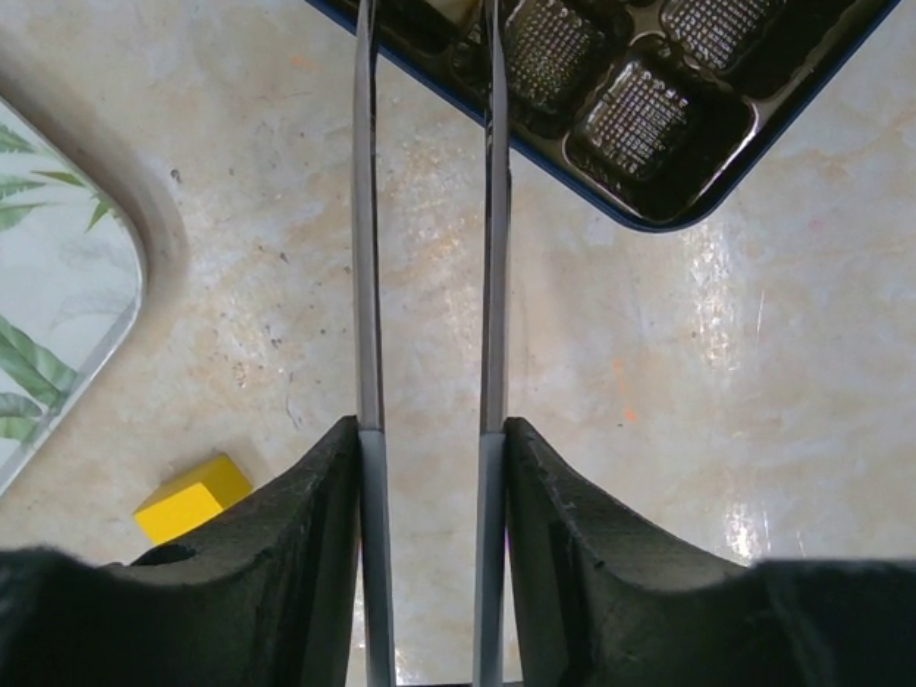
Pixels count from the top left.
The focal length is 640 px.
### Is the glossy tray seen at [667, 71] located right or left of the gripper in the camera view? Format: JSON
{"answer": "right"}

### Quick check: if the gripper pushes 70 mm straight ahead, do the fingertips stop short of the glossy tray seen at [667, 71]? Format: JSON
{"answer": true}

